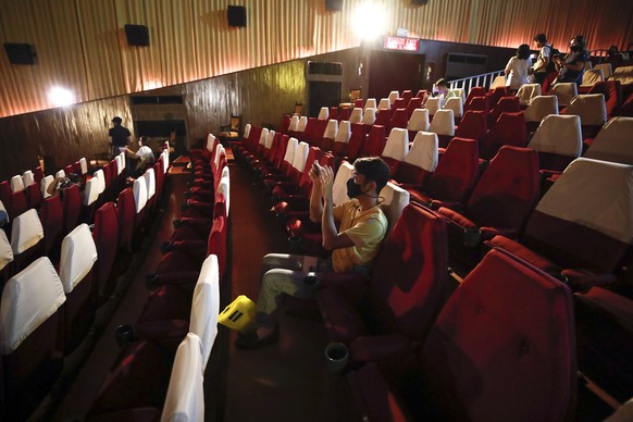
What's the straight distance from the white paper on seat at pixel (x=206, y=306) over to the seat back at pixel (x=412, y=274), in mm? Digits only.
887
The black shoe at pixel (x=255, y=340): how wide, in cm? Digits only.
9.6
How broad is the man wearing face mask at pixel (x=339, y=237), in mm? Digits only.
437
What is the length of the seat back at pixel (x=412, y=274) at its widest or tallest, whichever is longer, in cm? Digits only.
57.1
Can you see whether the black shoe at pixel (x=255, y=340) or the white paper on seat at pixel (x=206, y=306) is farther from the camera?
black shoe
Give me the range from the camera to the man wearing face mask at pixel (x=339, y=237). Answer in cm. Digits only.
214.6
